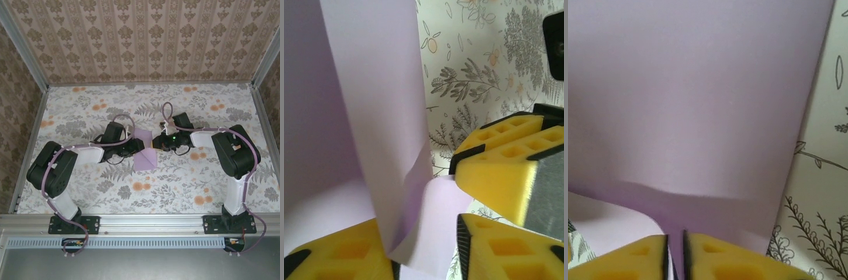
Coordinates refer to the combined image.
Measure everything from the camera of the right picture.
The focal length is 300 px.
- Is the gripper going to be short of the paper @ x=685, y=87 even after moving 0.5 in in the direction it points?
- yes
